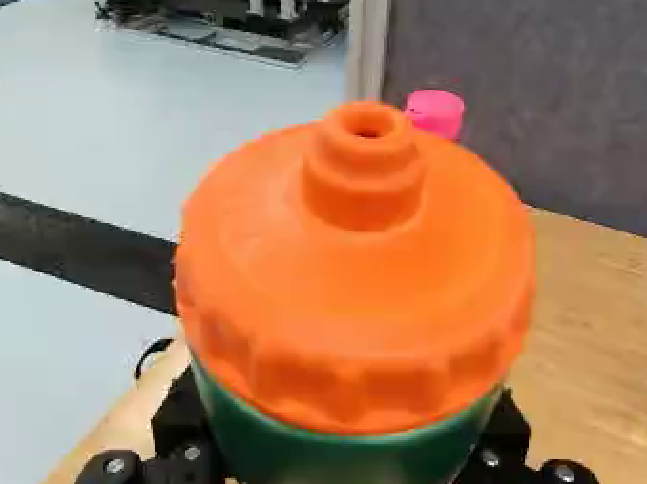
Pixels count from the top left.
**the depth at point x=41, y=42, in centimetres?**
Approximately 294.3 cm

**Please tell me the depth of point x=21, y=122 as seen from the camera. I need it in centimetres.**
Approximately 217.7 cm

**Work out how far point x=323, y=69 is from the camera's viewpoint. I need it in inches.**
Approximately 102.7 in

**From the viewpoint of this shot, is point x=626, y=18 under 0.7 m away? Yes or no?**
Yes

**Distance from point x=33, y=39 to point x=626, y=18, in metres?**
Approximately 3.499 m

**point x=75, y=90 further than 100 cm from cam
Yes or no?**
Yes

